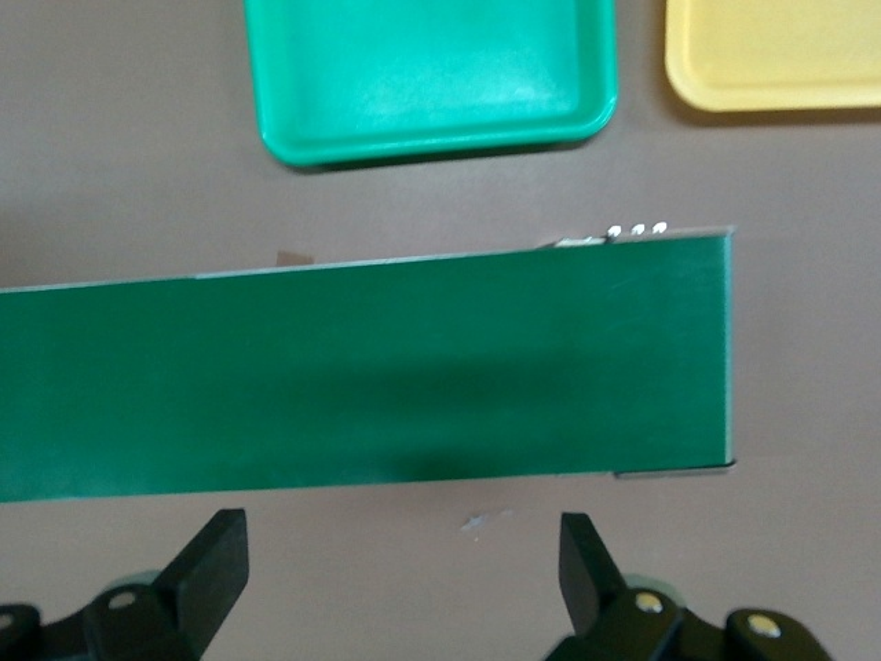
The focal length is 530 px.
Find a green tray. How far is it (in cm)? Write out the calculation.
Location: (427, 69)
Edges: (253, 83), (617, 83)
Size in the image = 617 - 253 = 364 px
Actual size: about 25.3 cm
Depth = focal length * actual size / size in the image = 530 * 25.3 / 364 = 36.8 cm
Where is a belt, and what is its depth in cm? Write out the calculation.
Location: (358, 365)
Edges: (359, 264), (371, 483)
Size in the image = sqrt((371 - 359)^2 + (483 - 264)^2) = 219 px
Actual size: about 14.6 cm
Depth = focal length * actual size / size in the image = 530 * 14.6 / 219 = 35.3 cm
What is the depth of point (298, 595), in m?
0.45
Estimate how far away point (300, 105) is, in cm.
39.7
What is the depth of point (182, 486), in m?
0.37
